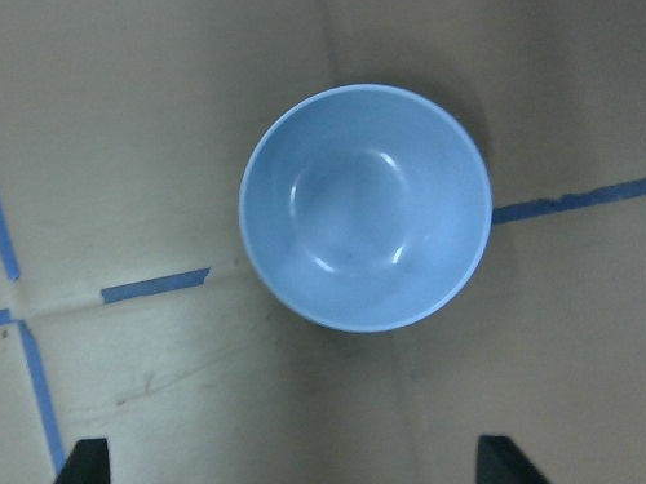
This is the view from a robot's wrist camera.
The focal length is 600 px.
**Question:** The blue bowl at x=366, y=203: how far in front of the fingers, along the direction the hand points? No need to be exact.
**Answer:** 9 inches.

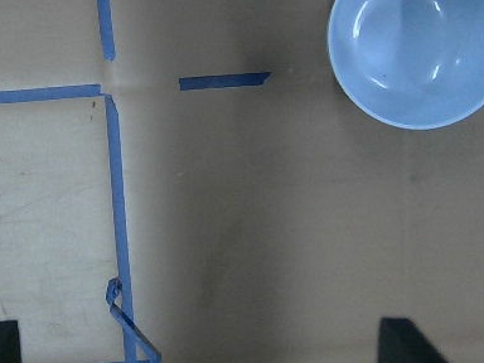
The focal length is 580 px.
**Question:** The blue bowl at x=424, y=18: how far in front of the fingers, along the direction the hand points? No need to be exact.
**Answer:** 12 inches.

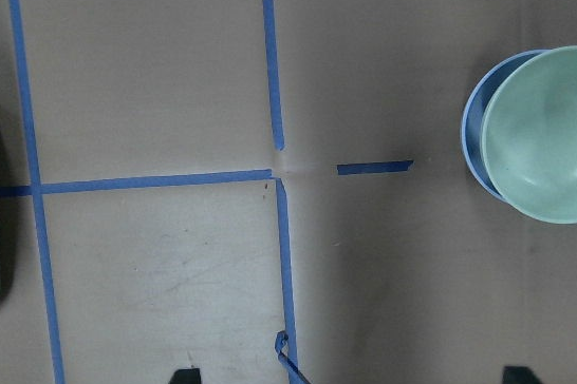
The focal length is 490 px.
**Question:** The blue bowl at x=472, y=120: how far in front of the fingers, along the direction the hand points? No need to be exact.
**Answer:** 11 inches.

